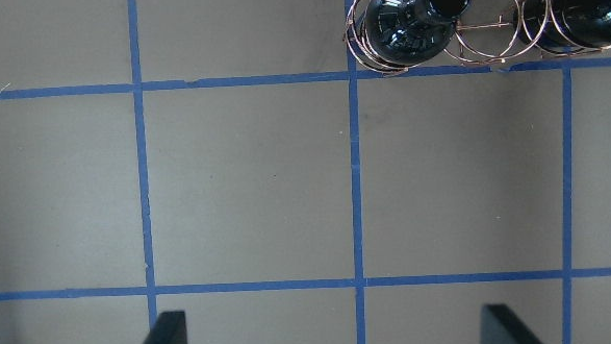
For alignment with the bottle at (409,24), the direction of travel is right.
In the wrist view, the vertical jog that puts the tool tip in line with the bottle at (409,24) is 0.124 m up.
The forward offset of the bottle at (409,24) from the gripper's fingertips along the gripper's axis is 0.202 m.
